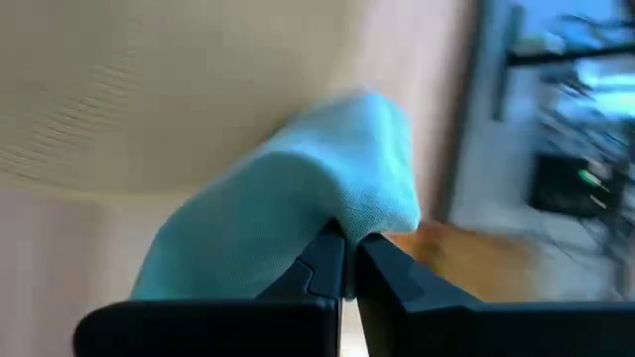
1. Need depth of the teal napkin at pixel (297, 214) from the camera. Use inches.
4.4 inches.
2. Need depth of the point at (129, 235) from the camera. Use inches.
8.3 inches.
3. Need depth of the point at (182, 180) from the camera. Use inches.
8.8 inches.
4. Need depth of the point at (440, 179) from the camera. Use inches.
16.0 inches.
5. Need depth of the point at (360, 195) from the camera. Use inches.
3.9 inches.
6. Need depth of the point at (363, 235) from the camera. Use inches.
3.6 inches.
